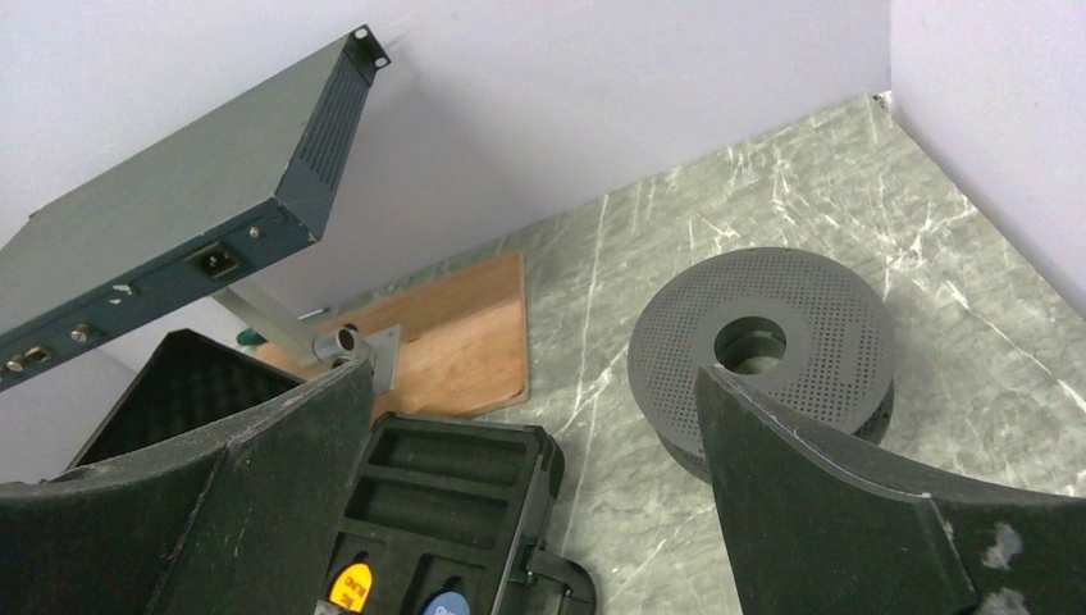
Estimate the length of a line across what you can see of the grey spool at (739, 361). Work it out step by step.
Real span ~ 19.6 cm
Opposite edges: (630, 385), (892, 328)
Span in the image = sqrt((892 - 630)**2 + (385 - 328)**2) = 268 px
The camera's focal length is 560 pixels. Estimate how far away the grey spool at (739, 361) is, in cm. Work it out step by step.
Depth = focal length * real span / span in the image = 560 * 19.6 / 268 = 41.0 cm
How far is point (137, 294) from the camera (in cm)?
38.7
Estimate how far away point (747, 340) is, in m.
0.474
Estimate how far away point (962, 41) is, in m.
0.469
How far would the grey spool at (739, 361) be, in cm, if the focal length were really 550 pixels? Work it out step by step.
Depth = focal length * real span / span in the image = 550 * 19.6 / 268 = 40.2 cm
